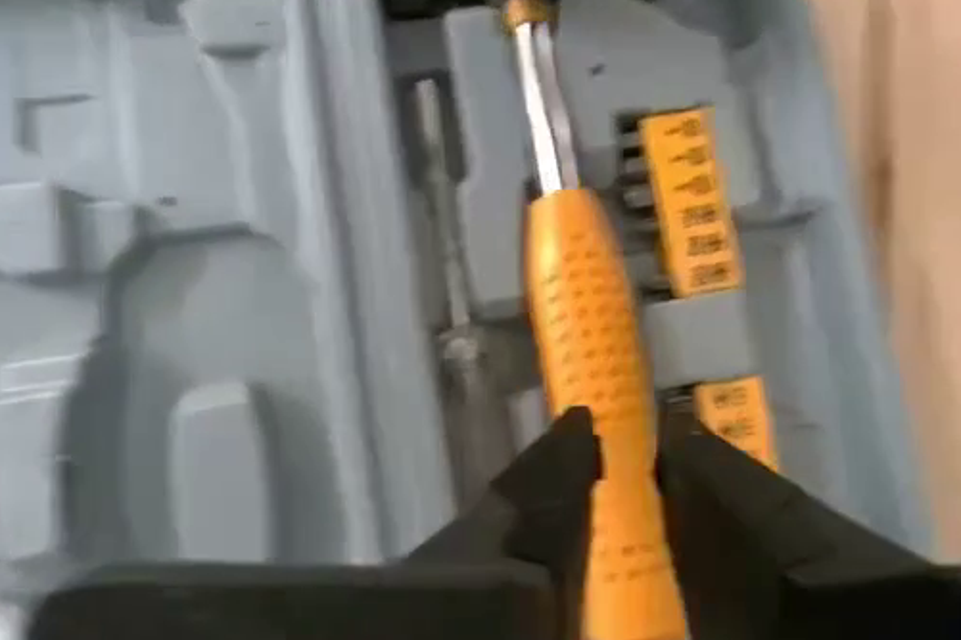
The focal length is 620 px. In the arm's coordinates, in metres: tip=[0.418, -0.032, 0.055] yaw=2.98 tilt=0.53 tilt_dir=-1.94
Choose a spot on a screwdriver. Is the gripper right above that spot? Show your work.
Screwdriver: pixel (478, 416)
Going straight down, the gripper lands at: (581, 433)
Offset right in the picture ≈ -0.027 m
Offset up in the picture ≈ 0.004 m
Picture right, in the arm's axes = (cos(yaw), sin(yaw)) = (cos(2.98), sin(2.98)) = (-0.987, 0.161)
Picture up, in the arm's axes = (-sin(yaw), cos(yaw)) = (-0.161, -0.987)
Move = offset right * picture right + offset up * picture up = -0.027 * (-0.987, 0.161) + 0.004 * (-0.161, -0.987) = (0.026, -0.008) m
Goal = tip + move = (0.418, -0.032) + (0.026, -0.008) = (0.444, -0.040) m
Length of the move = sqrt(0.026^2 + (-0.008)^2) = 0.027 m
Lined up (within 0.02 m)? 0.027 >= 0.02, so no
